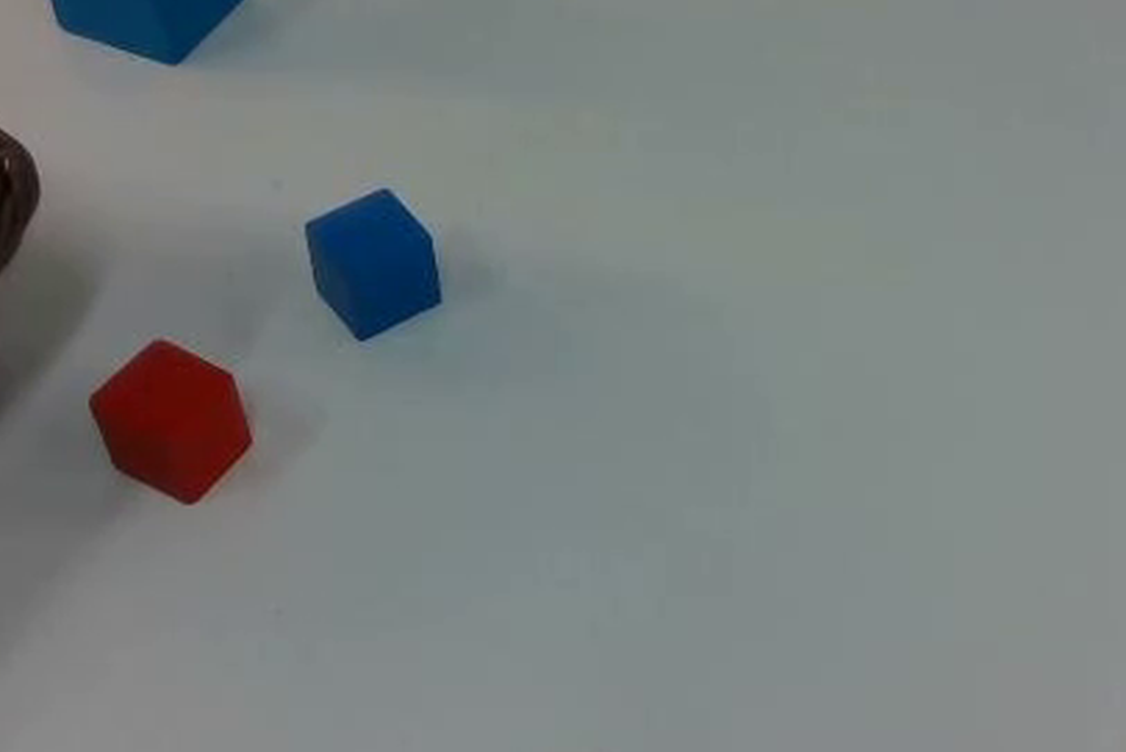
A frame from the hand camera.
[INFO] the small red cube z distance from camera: 46.4 centimetres
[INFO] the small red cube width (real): 3.9 centimetres
